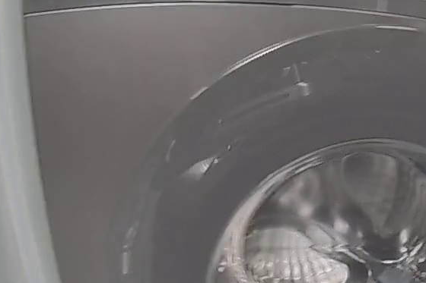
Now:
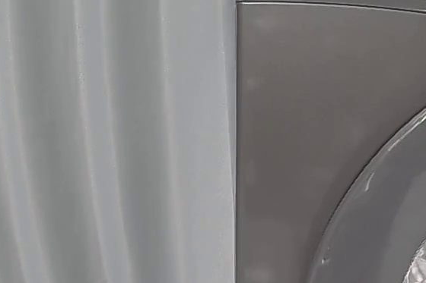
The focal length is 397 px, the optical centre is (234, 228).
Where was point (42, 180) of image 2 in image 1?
out of view
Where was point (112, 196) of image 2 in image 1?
[22, 197]
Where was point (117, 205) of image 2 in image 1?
[26, 205]
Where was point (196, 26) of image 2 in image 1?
hidden
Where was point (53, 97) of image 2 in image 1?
out of view
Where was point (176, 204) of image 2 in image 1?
hidden
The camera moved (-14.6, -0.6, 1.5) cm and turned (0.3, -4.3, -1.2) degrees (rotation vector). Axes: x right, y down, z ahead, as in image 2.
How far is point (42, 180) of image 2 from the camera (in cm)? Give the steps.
In image 1: out of view, so can't triangulate
Depth ≈ 82.2 cm
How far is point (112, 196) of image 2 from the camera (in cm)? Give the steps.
In image 1: (22, 197)
Lens distortion: too large to triangulate
Depth ≈ 84.3 cm
